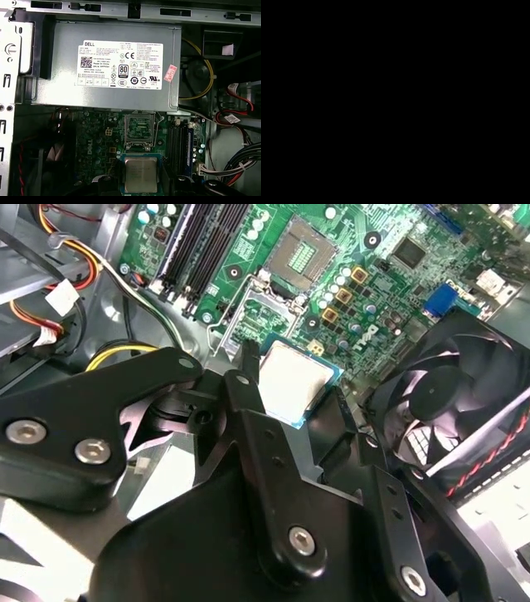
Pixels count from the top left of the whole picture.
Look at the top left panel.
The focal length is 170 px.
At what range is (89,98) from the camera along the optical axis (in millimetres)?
151

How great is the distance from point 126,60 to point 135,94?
0.105ft

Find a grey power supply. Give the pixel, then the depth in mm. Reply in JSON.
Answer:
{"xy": [115, 61], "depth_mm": 152}

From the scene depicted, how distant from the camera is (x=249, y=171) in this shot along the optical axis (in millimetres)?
306

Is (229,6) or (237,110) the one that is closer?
(229,6)

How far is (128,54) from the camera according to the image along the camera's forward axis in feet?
0.501

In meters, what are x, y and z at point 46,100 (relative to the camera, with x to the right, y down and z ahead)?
(-0.077, 0.002, 0.151)

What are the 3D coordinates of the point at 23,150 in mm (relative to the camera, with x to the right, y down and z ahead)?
(-98, 47, 150)

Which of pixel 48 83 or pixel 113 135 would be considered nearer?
pixel 48 83

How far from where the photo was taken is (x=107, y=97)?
15.1 cm

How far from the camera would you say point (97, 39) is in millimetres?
153

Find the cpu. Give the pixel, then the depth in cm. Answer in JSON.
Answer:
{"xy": [141, 174], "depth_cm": 14.8}

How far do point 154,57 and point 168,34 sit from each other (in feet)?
0.084

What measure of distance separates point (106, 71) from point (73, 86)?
0.034 metres

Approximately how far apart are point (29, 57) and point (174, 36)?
0.129 m

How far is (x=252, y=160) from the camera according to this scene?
0.227 metres

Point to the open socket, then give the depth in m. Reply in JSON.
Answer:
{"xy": [139, 130], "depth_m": 0.291}

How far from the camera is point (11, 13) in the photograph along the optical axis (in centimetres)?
14.3

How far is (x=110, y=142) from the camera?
28.9 centimetres

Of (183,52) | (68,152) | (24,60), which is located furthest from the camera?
(183,52)
